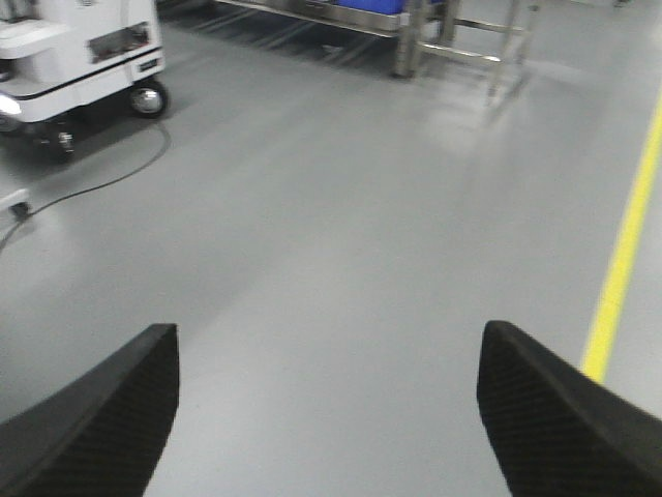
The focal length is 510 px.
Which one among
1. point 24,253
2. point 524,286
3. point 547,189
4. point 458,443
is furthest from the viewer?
point 547,189

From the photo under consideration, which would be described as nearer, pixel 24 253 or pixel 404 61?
pixel 24 253

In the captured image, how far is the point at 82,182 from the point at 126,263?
508 mm

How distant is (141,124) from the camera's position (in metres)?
2.52

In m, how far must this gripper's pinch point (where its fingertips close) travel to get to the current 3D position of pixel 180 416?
1.08

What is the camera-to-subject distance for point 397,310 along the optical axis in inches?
53.55

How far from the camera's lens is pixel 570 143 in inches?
96.82

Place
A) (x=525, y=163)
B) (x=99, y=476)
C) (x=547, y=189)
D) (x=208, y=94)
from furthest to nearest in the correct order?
(x=208, y=94) → (x=525, y=163) → (x=547, y=189) → (x=99, y=476)

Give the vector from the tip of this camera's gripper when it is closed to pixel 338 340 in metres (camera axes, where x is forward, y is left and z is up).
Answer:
(1.150, -0.017, -0.239)

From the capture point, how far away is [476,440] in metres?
1.25

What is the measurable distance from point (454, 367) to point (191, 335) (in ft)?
2.34

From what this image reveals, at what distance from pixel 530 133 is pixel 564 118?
28.9cm

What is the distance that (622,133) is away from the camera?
8.394ft

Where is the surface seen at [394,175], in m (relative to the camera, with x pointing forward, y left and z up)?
(2.208, -0.270, 0.244)

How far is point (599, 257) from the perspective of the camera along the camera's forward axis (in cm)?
181.6

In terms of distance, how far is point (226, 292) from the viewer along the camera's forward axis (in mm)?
1391

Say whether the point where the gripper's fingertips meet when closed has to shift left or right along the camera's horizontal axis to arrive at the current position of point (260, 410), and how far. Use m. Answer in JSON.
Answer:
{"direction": "left", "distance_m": 0.156}

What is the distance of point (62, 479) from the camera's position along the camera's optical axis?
0.203 ft

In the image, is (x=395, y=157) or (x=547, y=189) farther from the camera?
(x=395, y=157)

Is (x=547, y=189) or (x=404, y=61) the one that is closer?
(x=547, y=189)

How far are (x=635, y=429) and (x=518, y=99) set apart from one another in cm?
302.4

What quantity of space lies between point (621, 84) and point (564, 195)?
138.6 centimetres

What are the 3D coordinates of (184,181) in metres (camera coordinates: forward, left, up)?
(1.798, 0.517, 0.176)

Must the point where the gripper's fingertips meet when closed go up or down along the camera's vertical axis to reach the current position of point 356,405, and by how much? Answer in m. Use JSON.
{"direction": "down", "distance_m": 0.354}

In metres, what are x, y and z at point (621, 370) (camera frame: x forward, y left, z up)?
(1.445, -0.808, -0.387)

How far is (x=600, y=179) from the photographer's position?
2.22m

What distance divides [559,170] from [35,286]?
2.04 m
